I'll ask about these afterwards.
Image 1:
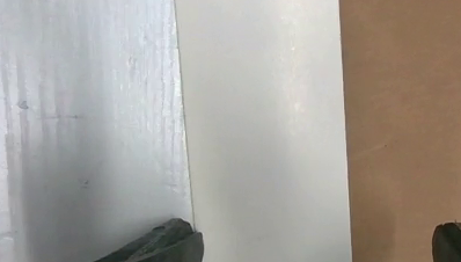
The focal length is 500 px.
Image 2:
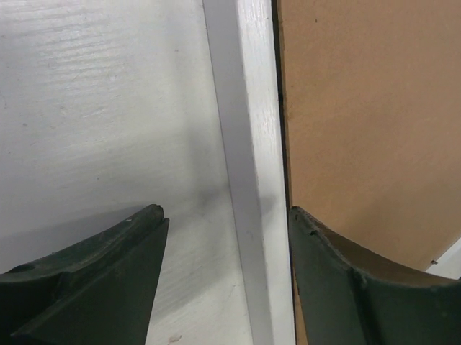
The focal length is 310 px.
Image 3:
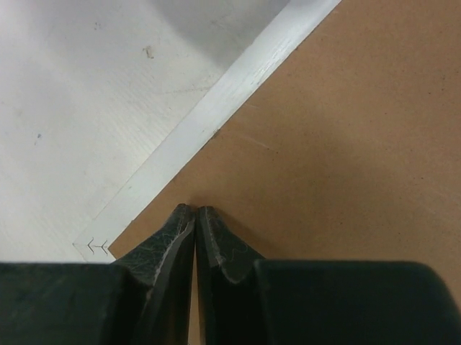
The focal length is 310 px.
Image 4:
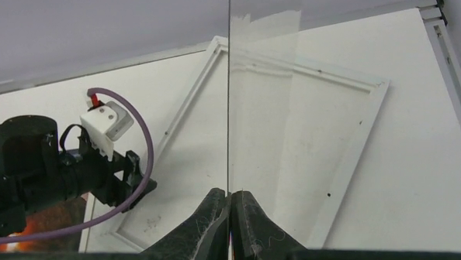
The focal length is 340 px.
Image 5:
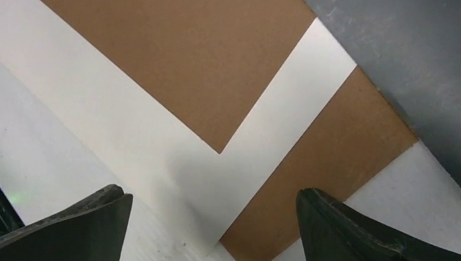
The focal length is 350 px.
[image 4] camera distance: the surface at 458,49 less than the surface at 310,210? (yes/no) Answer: no
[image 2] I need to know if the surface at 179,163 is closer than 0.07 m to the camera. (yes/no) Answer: no
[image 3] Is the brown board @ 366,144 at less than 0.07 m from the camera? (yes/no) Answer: no
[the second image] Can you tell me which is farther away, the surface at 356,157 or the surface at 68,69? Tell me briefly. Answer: Looks like the surface at 356,157.
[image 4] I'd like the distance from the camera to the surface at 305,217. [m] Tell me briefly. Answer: 0.515 m or so.
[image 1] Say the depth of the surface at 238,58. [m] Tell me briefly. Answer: Roughly 0.156 m from the viewpoint.
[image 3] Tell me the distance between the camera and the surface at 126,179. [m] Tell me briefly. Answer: I'd say 0.188 m.
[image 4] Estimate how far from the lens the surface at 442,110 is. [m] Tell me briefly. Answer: That's 0.532 m.
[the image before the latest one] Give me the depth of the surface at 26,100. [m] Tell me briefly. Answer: It's about 0.791 m away.
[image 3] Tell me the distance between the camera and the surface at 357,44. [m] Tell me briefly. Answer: Approximately 0.131 m.
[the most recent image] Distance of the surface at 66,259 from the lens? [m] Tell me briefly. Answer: It's roughly 0.086 m from the lens.
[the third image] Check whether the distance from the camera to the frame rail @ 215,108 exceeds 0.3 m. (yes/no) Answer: no
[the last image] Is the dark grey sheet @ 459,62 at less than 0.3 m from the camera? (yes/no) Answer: yes
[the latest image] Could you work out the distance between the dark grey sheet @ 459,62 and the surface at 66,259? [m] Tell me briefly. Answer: Best guess: 0.142 m.
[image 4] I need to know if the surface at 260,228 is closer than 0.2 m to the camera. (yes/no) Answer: yes
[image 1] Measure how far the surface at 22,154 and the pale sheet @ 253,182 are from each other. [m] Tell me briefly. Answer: Best guess: 0.064 m.
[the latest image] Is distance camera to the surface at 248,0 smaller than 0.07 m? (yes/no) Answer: no
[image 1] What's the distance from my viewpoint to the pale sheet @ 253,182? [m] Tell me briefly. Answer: 0.159 m.
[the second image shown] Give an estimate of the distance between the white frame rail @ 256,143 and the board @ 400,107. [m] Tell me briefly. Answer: Roughly 0.121 m.
